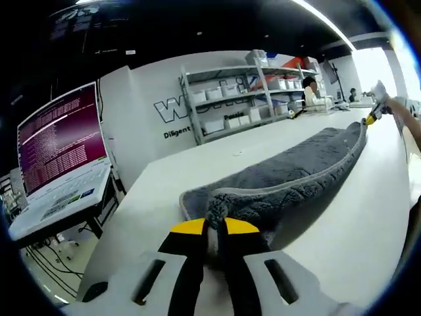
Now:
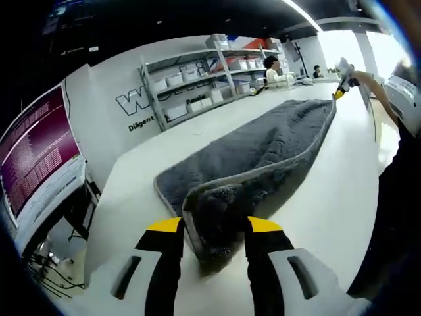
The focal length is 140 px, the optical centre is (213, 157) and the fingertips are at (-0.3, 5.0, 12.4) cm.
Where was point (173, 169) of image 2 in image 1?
[203, 190]
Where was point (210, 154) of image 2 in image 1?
[245, 180]
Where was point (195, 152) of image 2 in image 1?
[230, 175]
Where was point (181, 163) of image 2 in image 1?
[213, 185]
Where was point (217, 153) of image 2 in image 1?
[254, 181]
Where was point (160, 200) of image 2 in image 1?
[184, 218]
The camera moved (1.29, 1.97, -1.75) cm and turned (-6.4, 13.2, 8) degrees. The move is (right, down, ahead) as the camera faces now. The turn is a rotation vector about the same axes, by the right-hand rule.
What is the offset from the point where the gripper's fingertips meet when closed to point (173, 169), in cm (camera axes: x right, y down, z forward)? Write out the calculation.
In image 1: (203, 190)
Lens distortion: small
Without the rotation = (203, 190) rotated by (6.4, -13.2, -8) degrees = (174, 178)
Disparity in y = 178 - 169 = 9 px, too small to triangulate
Depth by eye ≈ 32.2 cm
Right of the camera ≈ -9.4 cm
Down from the camera ≈ 2.7 cm
Offset = (right, down, depth) - fingertips = (-9.4, 2.7, 32.2) - (-0.3, 5.0, 12.4) = (-9.1, -2.3, 19.8) cm
Would the fingertips close on that exact spot? no
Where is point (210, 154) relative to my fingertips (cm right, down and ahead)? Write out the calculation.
In image 1: (245, 180)
Lens distortion: small
Without the rotation = (245, 180) rotated by (6.4, -13.2, -8) degrees = (214, 161)
Disparity in y = 161 - 154 = 7 px, too small to triangulate
Depth by eye ≈ 32.9 cm
Right of the camera = (x - centre x) × depth / focal length = (210 - 213) × 32.9 / 140 = -0.7 cm
Down from the camera = (y - centre y) × depth / focal length = (154 - 157) × 32.9 / 140 = -0.7 cm
Offset = (right, down, depth) - fingertips = (-0.7, -0.7, 32.9) - (-0.3, 5.0, 12.4) = (-0.4, -5.7, 20.5) cm
Would the fingertips close on that exact spot? no
